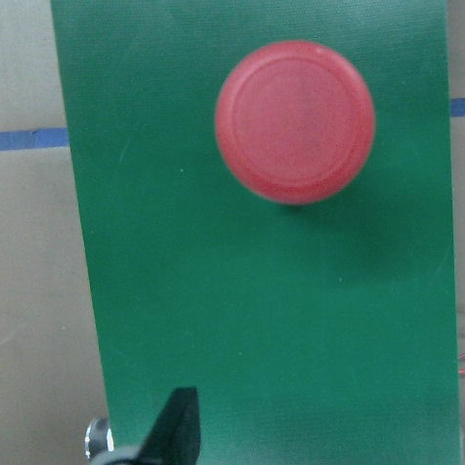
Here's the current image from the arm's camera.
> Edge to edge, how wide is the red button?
Roughly 4.9 cm
